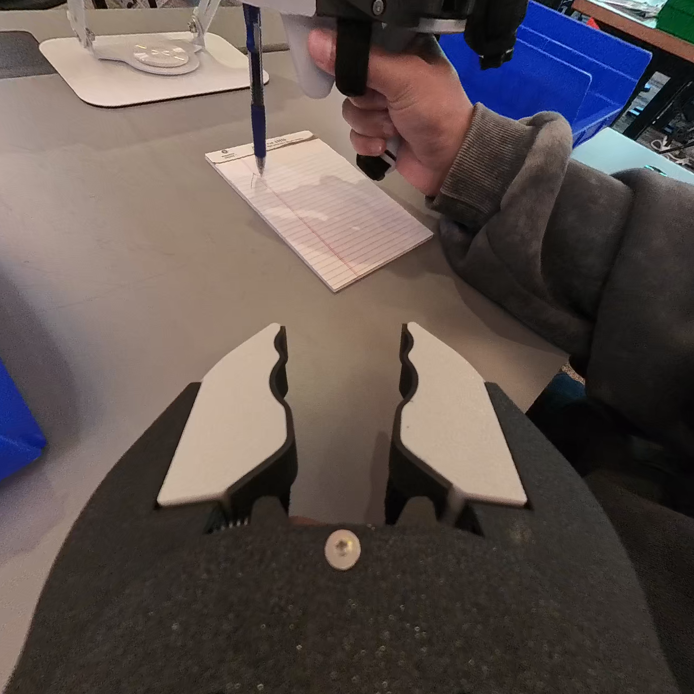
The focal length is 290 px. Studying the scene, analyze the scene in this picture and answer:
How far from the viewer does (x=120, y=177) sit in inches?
10.26

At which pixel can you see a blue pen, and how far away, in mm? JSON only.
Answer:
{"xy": [257, 112], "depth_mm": 236}

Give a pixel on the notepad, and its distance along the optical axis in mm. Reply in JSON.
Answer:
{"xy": [319, 210], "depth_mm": 279}

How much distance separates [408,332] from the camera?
0.382 ft

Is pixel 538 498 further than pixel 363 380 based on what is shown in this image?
No

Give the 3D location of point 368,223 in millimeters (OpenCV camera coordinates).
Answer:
(21, -120, 281)

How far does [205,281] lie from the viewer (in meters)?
0.22

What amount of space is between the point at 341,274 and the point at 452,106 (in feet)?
0.47

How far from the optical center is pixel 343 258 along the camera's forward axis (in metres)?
0.25

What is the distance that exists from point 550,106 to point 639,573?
433 mm

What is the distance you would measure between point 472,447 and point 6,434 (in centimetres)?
18.0

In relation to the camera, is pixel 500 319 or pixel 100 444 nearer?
pixel 100 444

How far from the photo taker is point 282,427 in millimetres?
76

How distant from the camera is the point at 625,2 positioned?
1.21 meters

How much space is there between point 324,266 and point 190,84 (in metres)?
0.32

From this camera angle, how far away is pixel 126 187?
0.26 metres

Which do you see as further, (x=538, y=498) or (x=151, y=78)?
(x=151, y=78)

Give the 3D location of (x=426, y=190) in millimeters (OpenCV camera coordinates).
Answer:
(71, -140, 261)

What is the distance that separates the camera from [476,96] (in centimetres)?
37.1
